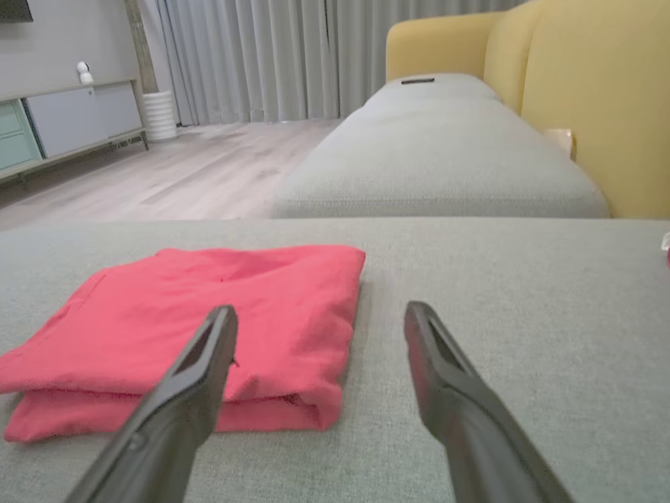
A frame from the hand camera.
Input: Which is the far one, the surface at (x=295, y=390) or the surface at (x=50, y=316)? Answer in JSON.
Output: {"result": "surface at (x=50, y=316)"}
Input: Tell me the distance from the camera to the surface at (x=187, y=115). Give it in centimetres. Answer in JSON.
Output: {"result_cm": 409}
Input: I'm trying to tell which is farther from the camera, the surface at (x=195, y=170) or the surface at (x=560, y=16). Answer in JSON.
Output: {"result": "surface at (x=195, y=170)"}
Input: the depth at the surface at (x=28, y=190) in centimetres? Answer in JSON.
Output: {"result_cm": 225}
Input: Does the surface at (x=161, y=117) lie beyond 100 cm of the camera? Answer in JSON.
Output: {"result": true}
